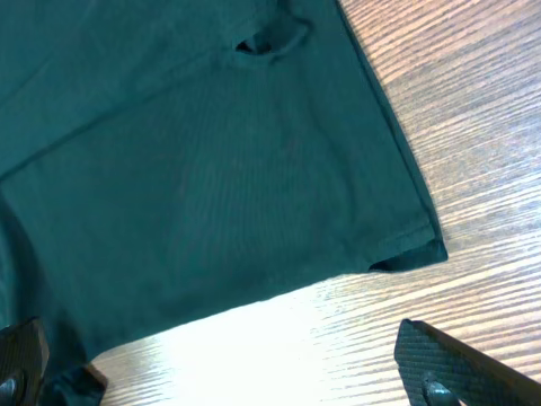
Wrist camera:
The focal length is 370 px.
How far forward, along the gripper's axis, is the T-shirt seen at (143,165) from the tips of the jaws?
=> 17.2 centimeters
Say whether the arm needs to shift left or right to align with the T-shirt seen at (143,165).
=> left
